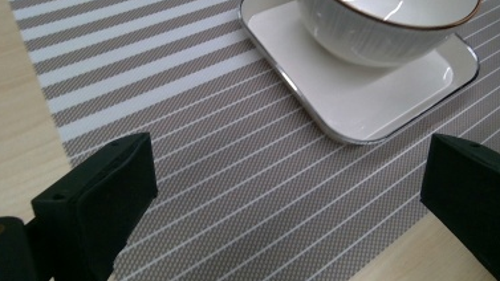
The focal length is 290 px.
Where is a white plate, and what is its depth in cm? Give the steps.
Pixel: (361, 101)
Endpoints: (251, 37), (436, 102)
Size in pixels = √((436 − 251)² + (102 − 37)²) = 196 px
True size ≈ 15.0 cm
Depth = focal length × true size / size in pixels = 290 × 15.0 / 196 = 22.2 cm
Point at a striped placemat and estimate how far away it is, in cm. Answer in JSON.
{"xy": [284, 204], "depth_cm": 17.2}
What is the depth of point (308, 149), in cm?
19.1
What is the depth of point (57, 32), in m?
0.211
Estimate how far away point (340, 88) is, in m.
0.215
